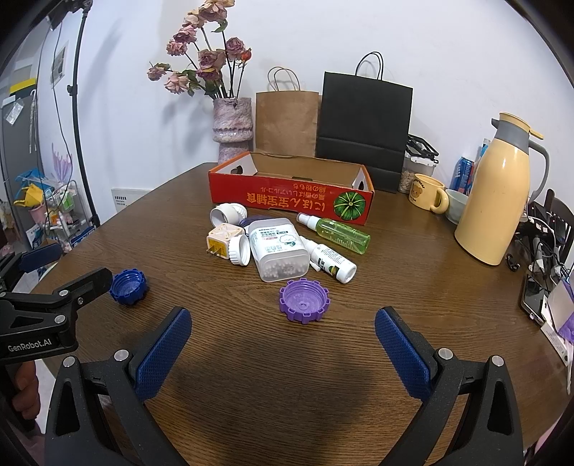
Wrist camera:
**Question:** So how far away from us is pixel (x=369, y=331) in this picture?
**Answer:** 21.4cm

**Question:** Can you tell how far pixel (x=211, y=356) is from the camera?
**Answer:** 18.3cm

**Question:** If I'm looking through this camera, how far away is pixel (x=241, y=57)?
**Answer:** 38.1cm

**Question:** distance from camera to pixel (x=240, y=320)?
**Answer:** 22.1cm

